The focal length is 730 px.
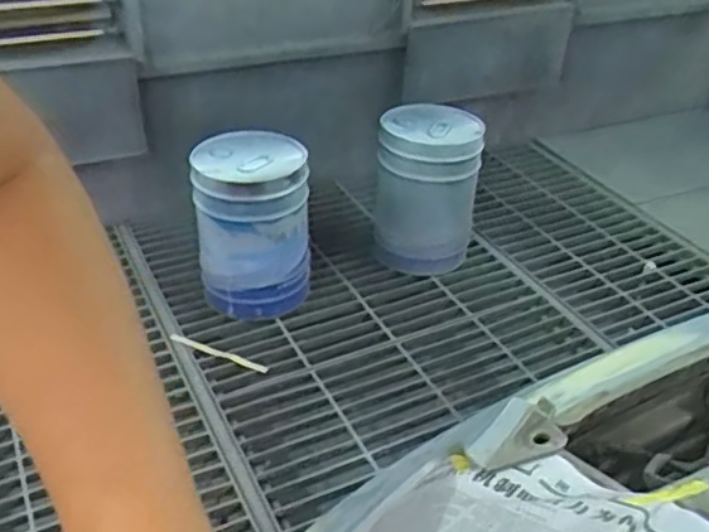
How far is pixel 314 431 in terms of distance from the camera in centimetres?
150.1

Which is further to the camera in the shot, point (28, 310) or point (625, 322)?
point (625, 322)

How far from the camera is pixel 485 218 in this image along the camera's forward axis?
2239 millimetres

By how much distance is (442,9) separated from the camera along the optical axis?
2204mm

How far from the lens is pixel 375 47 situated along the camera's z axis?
6.776 feet

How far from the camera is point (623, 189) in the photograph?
2.601 metres

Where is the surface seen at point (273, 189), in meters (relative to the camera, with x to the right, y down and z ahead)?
(-0.172, -0.162, 1.540)

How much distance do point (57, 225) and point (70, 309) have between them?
41 millimetres

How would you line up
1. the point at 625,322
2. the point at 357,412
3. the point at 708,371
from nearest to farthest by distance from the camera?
the point at 708,371
the point at 357,412
the point at 625,322

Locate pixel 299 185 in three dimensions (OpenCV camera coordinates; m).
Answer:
(-0.120, -0.175, 1.589)

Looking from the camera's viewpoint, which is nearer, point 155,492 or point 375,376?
point 155,492

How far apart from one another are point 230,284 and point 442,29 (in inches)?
40.87

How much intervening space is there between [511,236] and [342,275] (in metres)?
0.587

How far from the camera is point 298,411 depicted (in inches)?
60.05

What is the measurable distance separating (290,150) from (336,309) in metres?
0.398

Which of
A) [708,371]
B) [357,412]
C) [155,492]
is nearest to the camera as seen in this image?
[155,492]

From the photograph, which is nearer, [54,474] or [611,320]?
[54,474]

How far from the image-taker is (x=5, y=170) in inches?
12.87

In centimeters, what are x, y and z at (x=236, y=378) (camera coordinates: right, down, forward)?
(-25.9, 24.8, 159.7)

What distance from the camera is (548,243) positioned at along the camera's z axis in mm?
2116

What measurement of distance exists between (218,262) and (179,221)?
0.293 metres

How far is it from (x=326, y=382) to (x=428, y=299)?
0.351 meters

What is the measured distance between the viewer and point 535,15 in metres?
2.650
